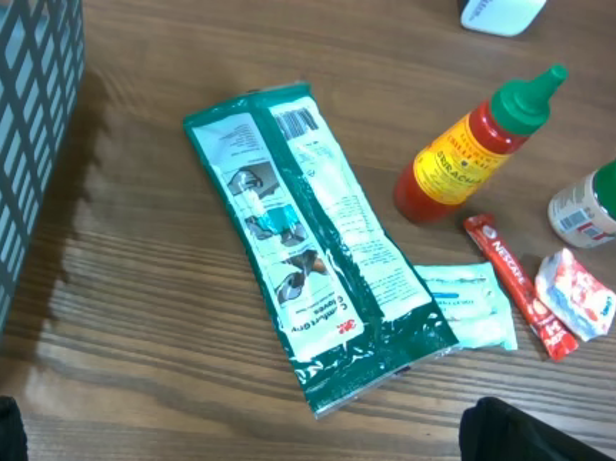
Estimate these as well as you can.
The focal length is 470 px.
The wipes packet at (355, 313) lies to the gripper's right.
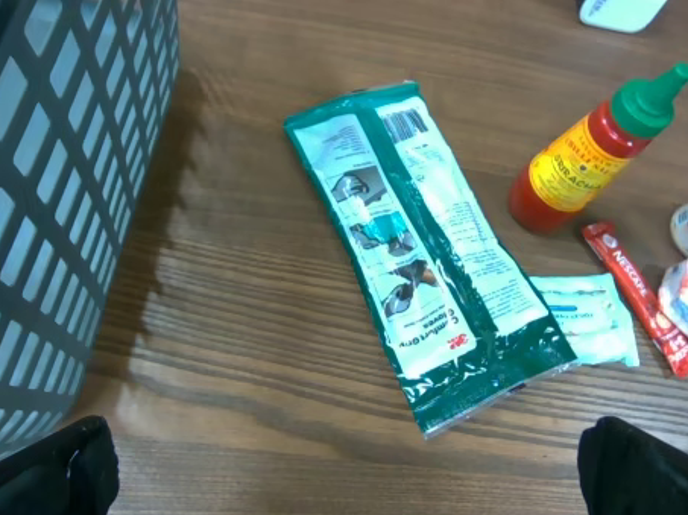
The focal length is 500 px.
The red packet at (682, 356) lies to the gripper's right.
